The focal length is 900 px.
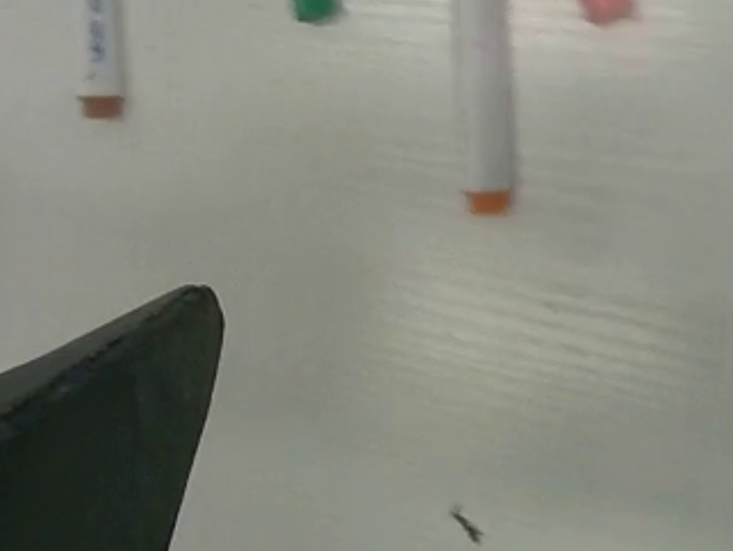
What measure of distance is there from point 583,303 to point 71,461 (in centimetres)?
15.7

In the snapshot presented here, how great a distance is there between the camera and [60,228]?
0.311 m

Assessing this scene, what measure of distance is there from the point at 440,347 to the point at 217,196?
0.271ft

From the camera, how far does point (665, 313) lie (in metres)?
0.227

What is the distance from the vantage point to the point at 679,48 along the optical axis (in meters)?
0.212

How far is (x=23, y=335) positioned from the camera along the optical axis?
0.326 meters

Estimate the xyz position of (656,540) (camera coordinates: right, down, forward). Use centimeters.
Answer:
(7.8, 7.1, 24.0)

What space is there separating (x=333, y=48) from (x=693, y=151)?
0.343 feet

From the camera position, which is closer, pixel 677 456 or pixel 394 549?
pixel 677 456

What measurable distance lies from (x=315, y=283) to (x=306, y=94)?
0.181 feet

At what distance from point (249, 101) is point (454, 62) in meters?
0.065

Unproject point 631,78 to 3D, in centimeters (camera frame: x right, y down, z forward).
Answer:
(6.7, -5.0, 21.9)

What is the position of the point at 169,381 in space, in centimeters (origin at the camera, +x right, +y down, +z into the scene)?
(-2.7, 1.5, 13.5)

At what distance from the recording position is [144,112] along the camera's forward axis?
28.7 centimetres

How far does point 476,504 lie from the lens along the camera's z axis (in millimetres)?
262

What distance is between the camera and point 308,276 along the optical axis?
0.893 ft

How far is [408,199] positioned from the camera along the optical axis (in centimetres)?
25.3

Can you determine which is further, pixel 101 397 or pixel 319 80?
pixel 319 80

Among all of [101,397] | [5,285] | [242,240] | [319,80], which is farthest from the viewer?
[5,285]

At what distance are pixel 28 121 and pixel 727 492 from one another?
0.243 meters

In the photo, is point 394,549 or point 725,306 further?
point 394,549

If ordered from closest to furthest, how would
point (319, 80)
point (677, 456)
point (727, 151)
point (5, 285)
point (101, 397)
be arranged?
1. point (101, 397)
2. point (727, 151)
3. point (677, 456)
4. point (319, 80)
5. point (5, 285)

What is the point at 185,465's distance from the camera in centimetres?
14.3
